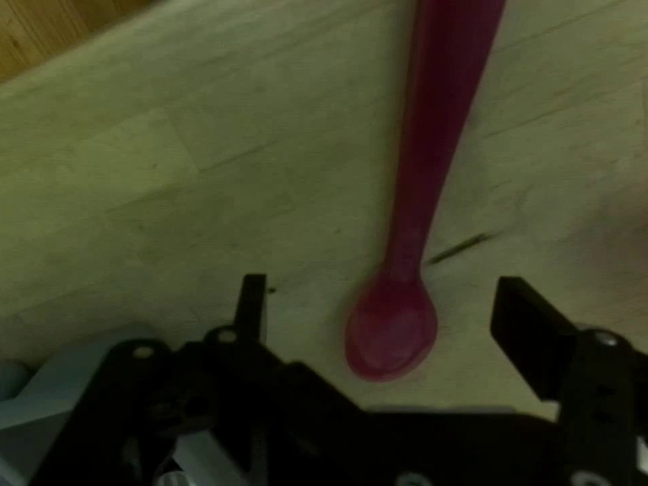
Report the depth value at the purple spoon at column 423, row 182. About 15.3 cm from the camera.
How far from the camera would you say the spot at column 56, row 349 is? Maybe 18.6 cm.
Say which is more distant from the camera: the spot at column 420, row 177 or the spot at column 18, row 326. That's the spot at column 18, row 326.
